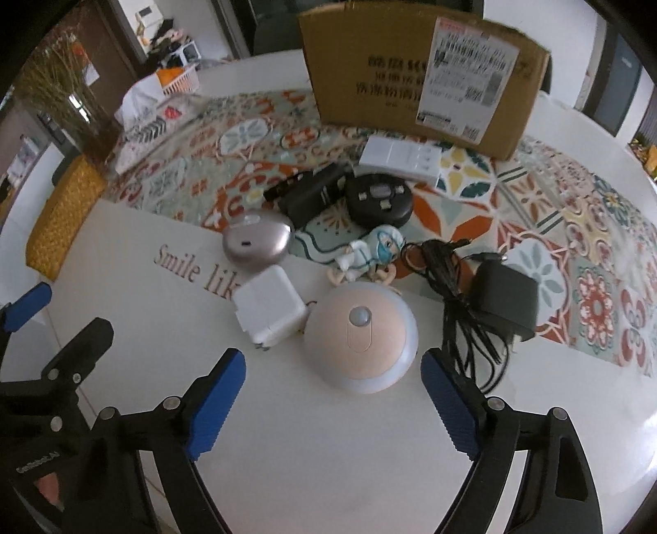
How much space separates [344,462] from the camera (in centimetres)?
14.2

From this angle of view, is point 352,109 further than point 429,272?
Yes

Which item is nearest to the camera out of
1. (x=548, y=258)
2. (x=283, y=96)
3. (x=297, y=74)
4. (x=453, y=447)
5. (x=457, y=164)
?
(x=453, y=447)

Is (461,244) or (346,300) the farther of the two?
(461,244)

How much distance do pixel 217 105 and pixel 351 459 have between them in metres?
0.574

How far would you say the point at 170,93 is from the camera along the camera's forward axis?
1.046ft

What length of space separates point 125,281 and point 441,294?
1.097ft

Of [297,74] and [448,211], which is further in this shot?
[297,74]

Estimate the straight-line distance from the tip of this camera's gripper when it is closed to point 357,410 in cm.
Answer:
5.8

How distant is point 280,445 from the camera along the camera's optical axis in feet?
0.497

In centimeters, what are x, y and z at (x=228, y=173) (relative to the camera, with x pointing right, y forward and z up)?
(-12.3, 26.4, 13.0)

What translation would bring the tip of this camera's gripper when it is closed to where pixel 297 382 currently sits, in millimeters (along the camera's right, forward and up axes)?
(-25, 39, -33)

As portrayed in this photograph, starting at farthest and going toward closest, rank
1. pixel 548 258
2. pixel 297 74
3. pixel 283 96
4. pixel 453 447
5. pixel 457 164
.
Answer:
1. pixel 297 74
2. pixel 283 96
3. pixel 457 164
4. pixel 548 258
5. pixel 453 447

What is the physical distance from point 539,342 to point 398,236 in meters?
0.145

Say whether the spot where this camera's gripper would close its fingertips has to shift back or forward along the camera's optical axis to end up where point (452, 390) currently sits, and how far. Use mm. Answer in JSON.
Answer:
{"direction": "back", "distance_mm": 51}

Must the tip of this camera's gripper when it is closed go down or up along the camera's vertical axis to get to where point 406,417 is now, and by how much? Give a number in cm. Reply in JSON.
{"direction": "down", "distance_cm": 5.3}

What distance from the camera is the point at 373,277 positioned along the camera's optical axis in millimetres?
187

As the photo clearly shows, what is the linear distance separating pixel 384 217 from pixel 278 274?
0.286 feet

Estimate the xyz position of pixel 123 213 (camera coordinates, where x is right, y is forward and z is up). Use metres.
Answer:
(-0.331, 0.289, 0.110)

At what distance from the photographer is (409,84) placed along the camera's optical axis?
177 millimetres

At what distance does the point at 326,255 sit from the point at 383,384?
0.356ft

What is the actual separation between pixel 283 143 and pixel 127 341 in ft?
0.958

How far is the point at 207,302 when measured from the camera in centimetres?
20.2

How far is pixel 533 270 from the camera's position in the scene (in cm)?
16.9

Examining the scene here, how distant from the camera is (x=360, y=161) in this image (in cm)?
21.6

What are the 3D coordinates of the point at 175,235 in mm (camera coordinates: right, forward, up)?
(-175, 241, 54)

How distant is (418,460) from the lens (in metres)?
0.134
